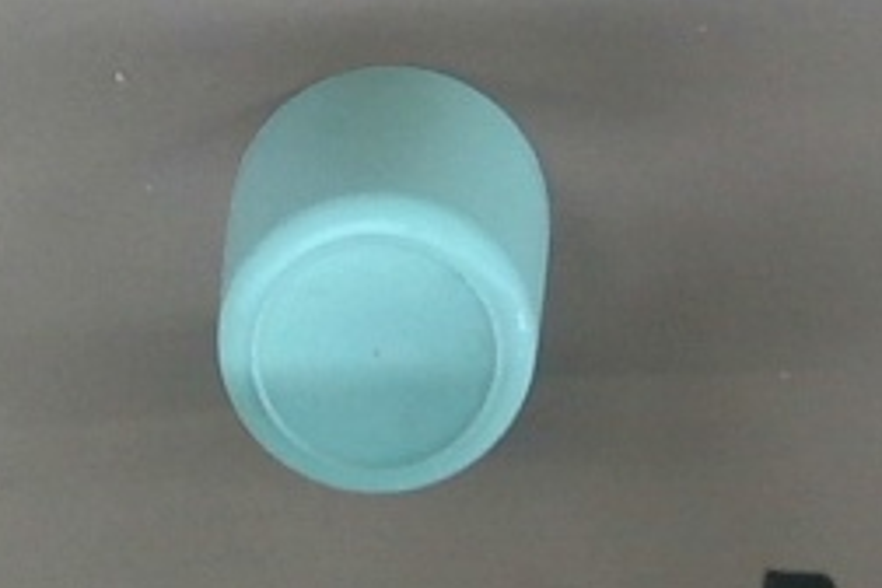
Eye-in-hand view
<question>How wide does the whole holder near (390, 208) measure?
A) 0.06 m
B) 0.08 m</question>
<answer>A</answer>
